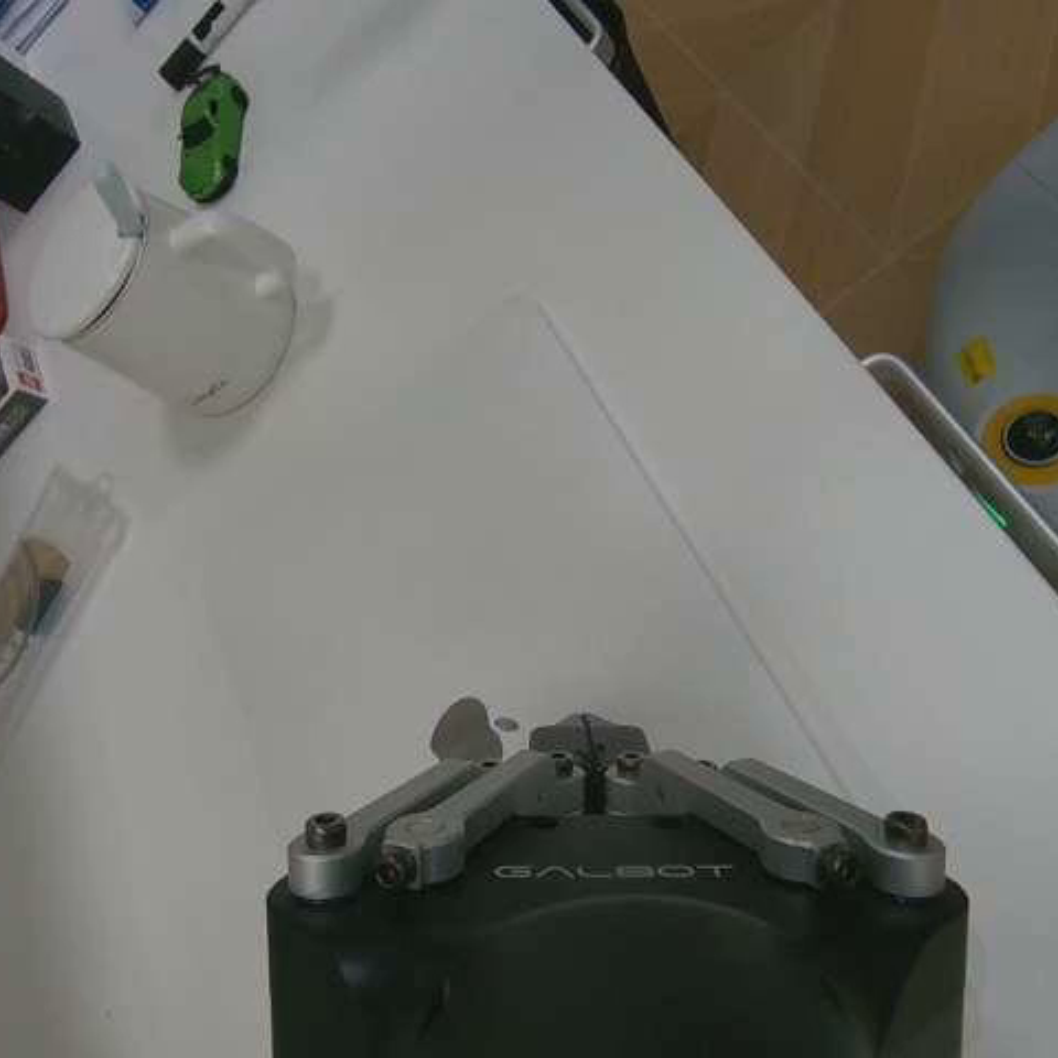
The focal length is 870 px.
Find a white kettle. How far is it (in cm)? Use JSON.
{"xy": [173, 296], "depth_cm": 39.9}
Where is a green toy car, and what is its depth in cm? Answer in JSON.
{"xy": [212, 115], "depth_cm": 51.3}
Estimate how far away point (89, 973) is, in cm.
42.3
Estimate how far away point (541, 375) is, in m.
0.364
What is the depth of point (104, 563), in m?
0.491
